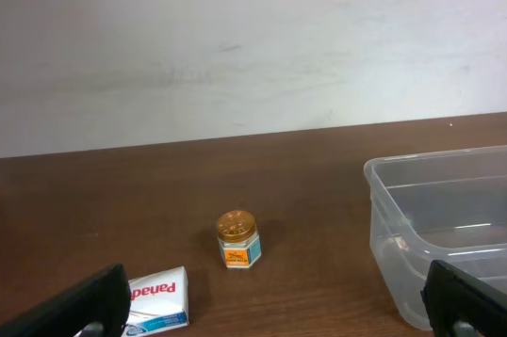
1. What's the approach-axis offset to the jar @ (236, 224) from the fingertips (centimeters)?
About 17.4 cm.
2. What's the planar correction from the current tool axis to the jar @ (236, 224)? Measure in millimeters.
Aligning the claw with the jar @ (236, 224) in the gripper's frame takes 43 mm to the left and 107 mm down.
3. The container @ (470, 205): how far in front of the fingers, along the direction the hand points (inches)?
About 8.0 in, forward only.
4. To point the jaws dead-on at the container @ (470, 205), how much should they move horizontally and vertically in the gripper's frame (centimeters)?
Move 20.3 cm to the right and 10.4 cm down.
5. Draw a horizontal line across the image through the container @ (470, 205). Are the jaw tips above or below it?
The jaw tips appear below the container @ (470, 205) in the image.
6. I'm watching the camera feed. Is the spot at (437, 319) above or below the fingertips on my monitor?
In the photo, the spot at (437, 319) is below the fingertips.
